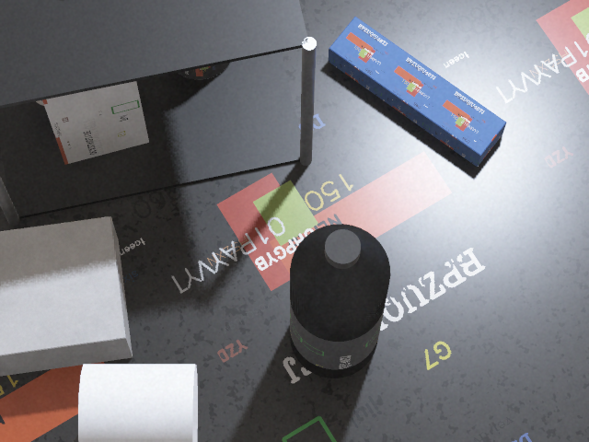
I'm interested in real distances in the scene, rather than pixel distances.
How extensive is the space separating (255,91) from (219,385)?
30.9 centimetres

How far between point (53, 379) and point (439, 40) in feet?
1.745

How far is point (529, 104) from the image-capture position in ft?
6.260

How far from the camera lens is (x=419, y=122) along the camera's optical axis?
1890 millimetres

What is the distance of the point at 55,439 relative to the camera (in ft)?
5.913

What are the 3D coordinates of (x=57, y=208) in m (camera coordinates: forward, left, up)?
(1.866, 0.240, 0.013)

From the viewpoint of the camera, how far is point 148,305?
72.56 inches

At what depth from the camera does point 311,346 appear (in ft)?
5.649

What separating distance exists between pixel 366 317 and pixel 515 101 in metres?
0.396

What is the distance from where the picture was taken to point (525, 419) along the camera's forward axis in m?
1.810

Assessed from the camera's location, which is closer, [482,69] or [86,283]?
[86,283]

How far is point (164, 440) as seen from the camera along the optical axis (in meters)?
1.306

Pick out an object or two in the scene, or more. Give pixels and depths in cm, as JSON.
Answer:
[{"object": "box", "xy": [416, 91], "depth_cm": 187.2}]

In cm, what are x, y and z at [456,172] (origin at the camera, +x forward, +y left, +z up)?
(188.6, -16.5, 4.9)

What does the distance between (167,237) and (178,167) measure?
74 mm

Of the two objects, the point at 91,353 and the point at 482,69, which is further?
the point at 482,69

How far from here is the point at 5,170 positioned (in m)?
1.878
